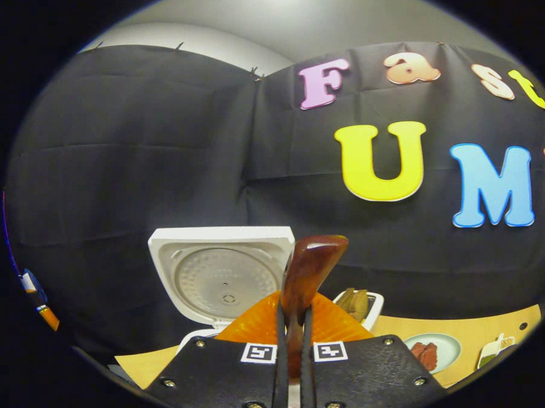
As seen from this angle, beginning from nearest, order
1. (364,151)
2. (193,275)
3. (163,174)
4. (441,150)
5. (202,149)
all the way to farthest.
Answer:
1. (193,275)
2. (441,150)
3. (364,151)
4. (163,174)
5. (202,149)

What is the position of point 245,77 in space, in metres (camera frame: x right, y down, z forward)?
(-0.211, -0.989, 1.063)

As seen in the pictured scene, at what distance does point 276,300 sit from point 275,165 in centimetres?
86.6

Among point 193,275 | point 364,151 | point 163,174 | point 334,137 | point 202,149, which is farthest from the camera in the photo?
point 202,149

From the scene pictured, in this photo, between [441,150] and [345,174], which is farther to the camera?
[345,174]

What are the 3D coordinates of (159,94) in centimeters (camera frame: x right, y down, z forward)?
(-61.1, -64.6, 73.2)

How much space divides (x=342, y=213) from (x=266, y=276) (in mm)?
500

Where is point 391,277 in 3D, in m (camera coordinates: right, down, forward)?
(0.421, 0.302, 0.559)

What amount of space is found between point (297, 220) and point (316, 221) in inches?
3.64

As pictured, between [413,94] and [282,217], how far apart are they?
0.843 m

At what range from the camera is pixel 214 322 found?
32.1 cm

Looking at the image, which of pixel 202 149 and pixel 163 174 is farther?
pixel 202 149

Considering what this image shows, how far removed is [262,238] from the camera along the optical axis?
27.4cm

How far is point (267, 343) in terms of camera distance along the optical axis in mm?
71

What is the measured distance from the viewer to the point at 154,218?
0.804 meters

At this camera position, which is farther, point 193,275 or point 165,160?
point 165,160

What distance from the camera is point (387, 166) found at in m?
0.582

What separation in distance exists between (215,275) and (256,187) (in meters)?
0.764

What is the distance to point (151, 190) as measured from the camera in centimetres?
79.0

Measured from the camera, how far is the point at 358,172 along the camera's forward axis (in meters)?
0.654

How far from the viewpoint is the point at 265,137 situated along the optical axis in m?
0.988

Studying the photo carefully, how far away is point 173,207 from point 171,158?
266mm

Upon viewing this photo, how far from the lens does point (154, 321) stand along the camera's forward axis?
29.93 inches
